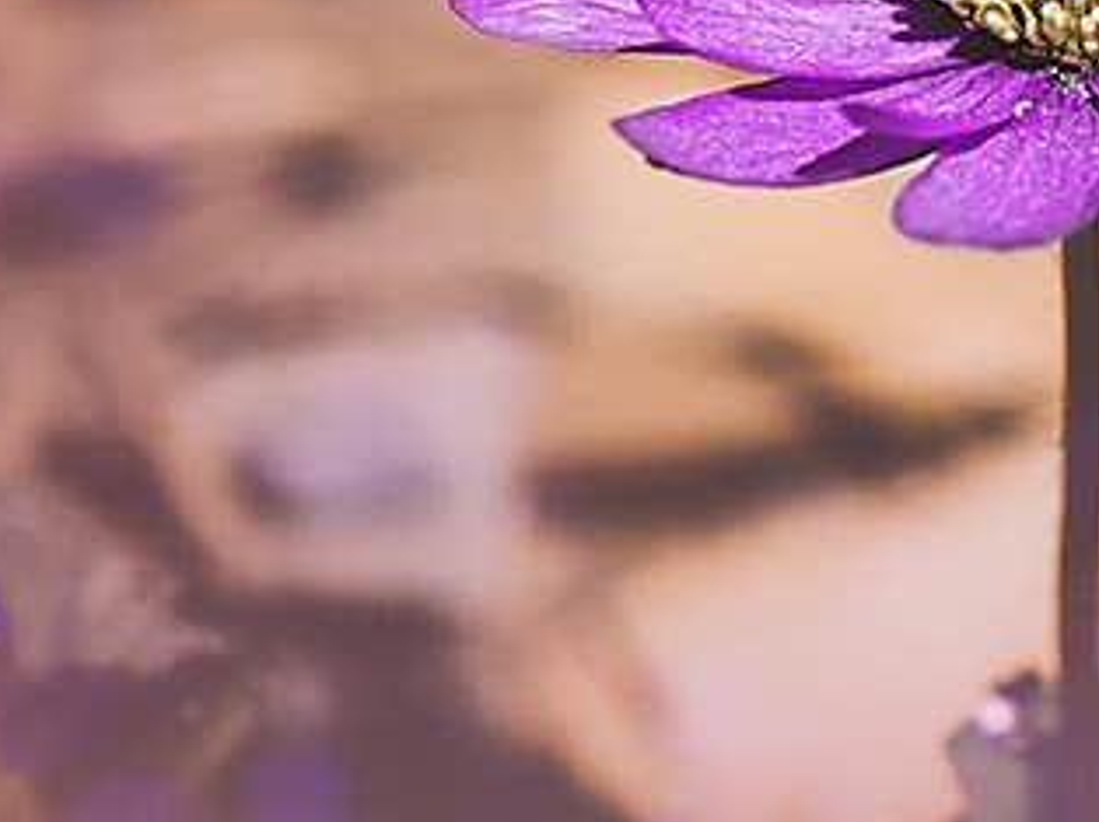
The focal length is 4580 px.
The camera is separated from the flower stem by 5.5 in.
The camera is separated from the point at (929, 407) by 5.5 in.
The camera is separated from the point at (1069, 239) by 5.5 in.
